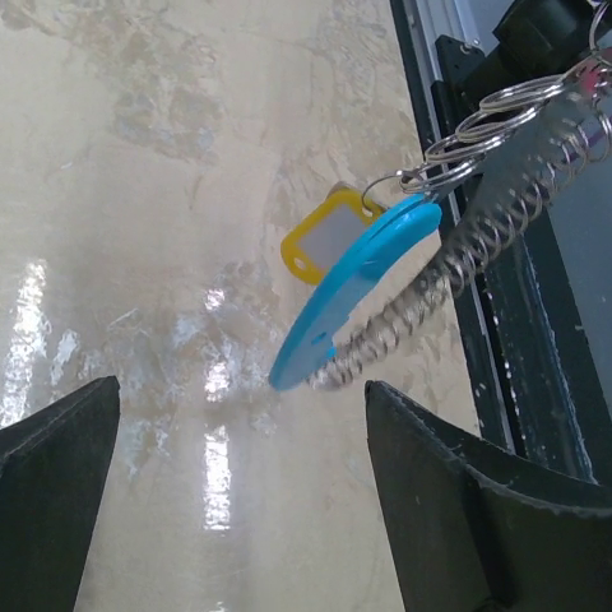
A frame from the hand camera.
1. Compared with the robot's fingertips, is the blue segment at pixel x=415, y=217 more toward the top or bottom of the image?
top
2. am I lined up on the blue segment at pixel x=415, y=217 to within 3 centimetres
no
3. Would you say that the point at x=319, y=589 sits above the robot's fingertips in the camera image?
no
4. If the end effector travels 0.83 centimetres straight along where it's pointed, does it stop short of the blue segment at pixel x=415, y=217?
yes
